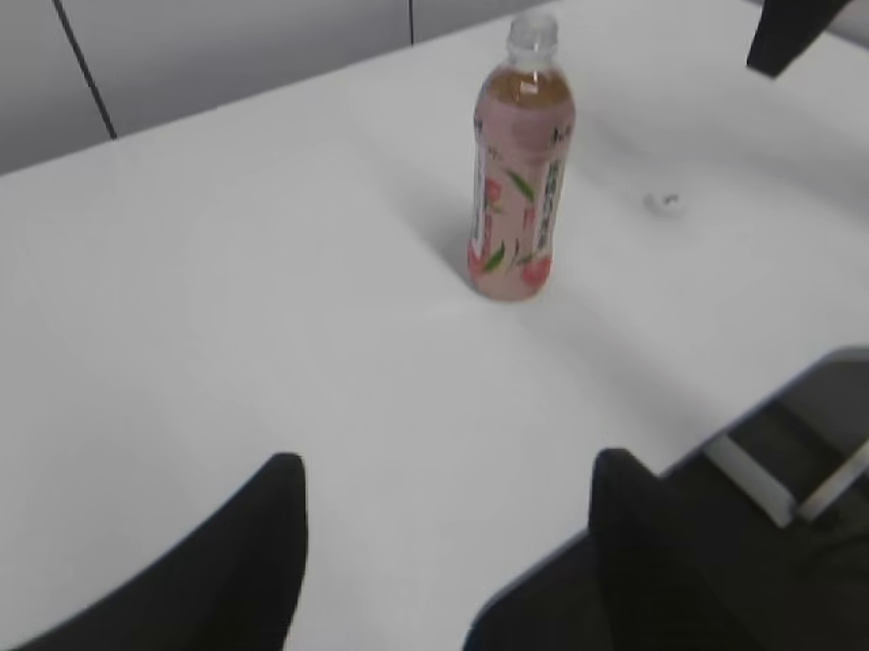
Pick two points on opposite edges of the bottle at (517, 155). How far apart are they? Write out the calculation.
True size ≈ 5.5 cm
Opposite edges: (477, 149), (564, 163)
Size in the image = sqrt((564 - 477)^2 + (163 - 149)^2) = 88 px
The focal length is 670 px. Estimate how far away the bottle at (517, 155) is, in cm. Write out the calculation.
Distance from the camera = focal length * true size / size in the image = 670 * 5.5 / 88 = 41.9 cm
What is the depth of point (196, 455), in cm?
42.1
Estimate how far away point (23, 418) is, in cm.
44.3
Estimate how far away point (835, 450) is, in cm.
126.8
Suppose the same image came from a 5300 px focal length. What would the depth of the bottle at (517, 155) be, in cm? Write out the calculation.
Distance from the camera = focal length * true size / size in the image = 5300 * 5.5 / 88 = 331.2 cm
